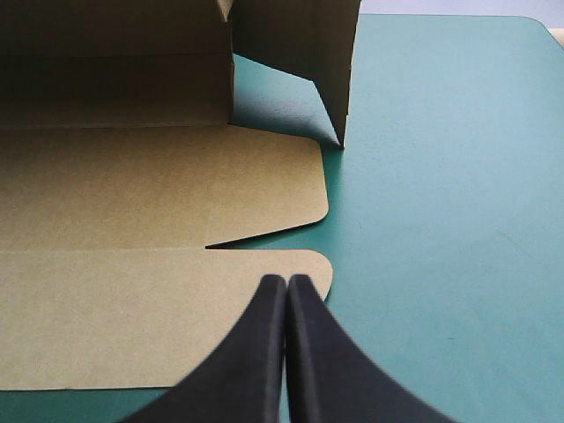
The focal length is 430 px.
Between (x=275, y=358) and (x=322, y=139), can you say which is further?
(x=322, y=139)

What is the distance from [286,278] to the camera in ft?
1.03

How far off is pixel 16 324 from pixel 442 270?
29.6 centimetres

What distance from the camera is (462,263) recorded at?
32.5 cm

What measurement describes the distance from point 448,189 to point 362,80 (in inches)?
8.20

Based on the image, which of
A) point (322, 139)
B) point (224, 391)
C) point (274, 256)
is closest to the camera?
point (224, 391)

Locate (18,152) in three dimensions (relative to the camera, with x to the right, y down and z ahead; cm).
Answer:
(-25.4, -3.7, 42.6)

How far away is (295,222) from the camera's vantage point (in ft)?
1.17

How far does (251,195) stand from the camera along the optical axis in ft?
1.25

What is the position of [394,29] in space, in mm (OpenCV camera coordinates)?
(170, -242, 657)

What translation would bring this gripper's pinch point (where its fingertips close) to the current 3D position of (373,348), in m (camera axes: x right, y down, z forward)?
(0.057, 0.067, 0.153)

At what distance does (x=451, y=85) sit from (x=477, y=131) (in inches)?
3.85

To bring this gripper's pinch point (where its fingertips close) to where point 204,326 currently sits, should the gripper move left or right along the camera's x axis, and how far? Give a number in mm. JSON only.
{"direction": "left", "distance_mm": 51}

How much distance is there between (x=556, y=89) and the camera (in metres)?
0.52

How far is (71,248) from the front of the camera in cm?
33.8

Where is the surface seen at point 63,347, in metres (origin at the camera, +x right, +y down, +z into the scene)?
(-0.137, 0.099, 0.277)

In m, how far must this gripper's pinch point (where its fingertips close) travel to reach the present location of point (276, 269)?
0.20

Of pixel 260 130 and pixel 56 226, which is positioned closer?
pixel 56 226

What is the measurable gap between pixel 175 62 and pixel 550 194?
410mm

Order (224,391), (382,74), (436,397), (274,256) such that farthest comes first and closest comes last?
1. (382,74)
2. (274,256)
3. (436,397)
4. (224,391)

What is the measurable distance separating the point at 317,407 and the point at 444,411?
225mm

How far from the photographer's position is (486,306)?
298mm

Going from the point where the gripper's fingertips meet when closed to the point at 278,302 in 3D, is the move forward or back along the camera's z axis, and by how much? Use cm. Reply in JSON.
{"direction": "back", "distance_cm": 2.2}

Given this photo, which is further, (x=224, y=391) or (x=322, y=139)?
(x=322, y=139)

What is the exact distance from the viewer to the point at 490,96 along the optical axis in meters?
0.51

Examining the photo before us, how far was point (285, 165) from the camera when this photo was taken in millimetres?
413

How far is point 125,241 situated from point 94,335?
3.16 inches
